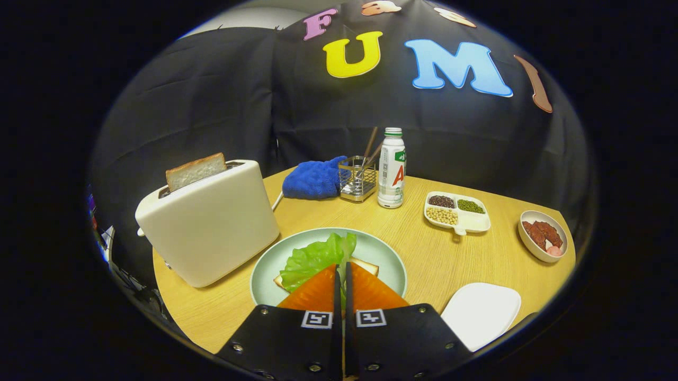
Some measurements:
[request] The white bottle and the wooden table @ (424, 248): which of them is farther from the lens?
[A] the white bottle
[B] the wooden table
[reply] [A]
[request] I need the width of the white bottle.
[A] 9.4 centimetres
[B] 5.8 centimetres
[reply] [B]
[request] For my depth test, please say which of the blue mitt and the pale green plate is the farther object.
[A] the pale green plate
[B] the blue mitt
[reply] [B]
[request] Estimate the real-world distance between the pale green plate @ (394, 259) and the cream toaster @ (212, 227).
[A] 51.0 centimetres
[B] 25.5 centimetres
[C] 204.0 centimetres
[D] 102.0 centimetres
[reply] [B]
